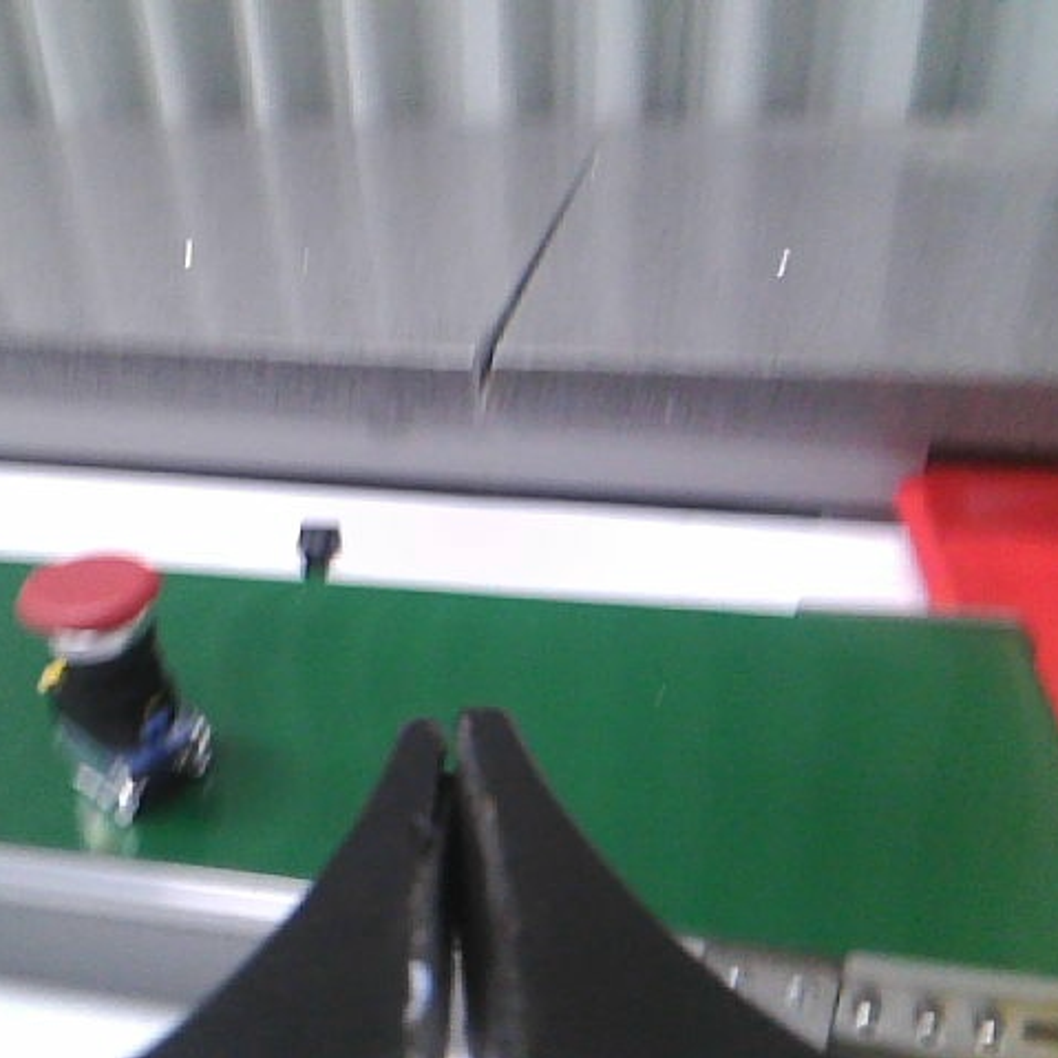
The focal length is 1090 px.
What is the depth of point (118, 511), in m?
0.621
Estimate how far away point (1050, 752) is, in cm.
33.1
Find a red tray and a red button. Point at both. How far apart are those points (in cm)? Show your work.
Red tray: pixel (1048, 597), depth ≈ 50.5 cm
Red button: pixel (98, 663), depth ≈ 30.1 cm
Offset in the image plane ≈ 37.3 cm
Depth offset = 50.5 − 30.1 = 20.4 cm
Total distance = √(offset in the image plane² + depth offset²) = √(37.3² + 20.4²) = 42.5 cm
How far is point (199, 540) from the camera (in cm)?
58.8
